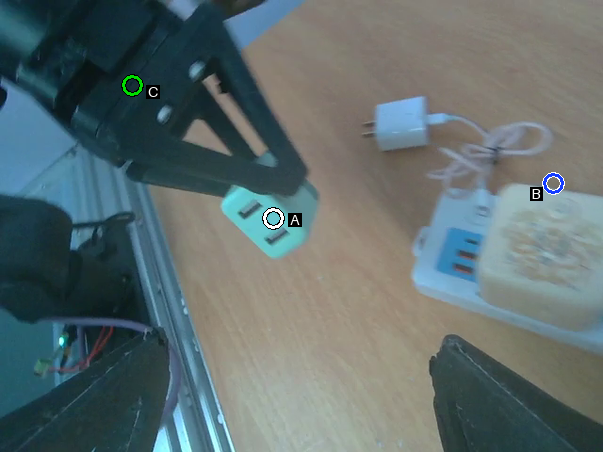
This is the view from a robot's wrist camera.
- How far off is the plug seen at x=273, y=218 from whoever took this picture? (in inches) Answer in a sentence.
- The camera is separated from the plug seen at x=273, y=218 by 6.7 in.
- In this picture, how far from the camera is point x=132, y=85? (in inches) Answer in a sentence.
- The range from the camera to point x=132, y=85 is 5.2 in.
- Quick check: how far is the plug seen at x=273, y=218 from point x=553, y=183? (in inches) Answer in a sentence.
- The direct distance between the plug seen at x=273, y=218 and point x=553, y=183 works out to 8.9 in.
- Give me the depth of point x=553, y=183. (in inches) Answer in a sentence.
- Seen from the camera, point x=553, y=183 lies at a depth of 10.7 in.
